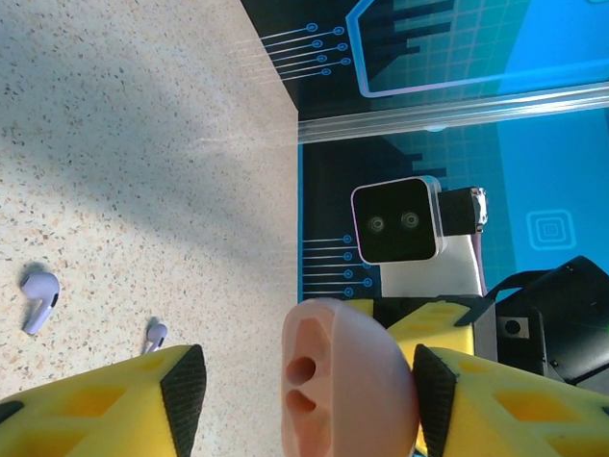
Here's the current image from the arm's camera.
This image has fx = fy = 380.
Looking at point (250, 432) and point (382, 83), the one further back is point (382, 83).
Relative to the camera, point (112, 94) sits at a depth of 27.1 cm.
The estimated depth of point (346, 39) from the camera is 60.8 cm.
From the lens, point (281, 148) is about 67.3 cm away.
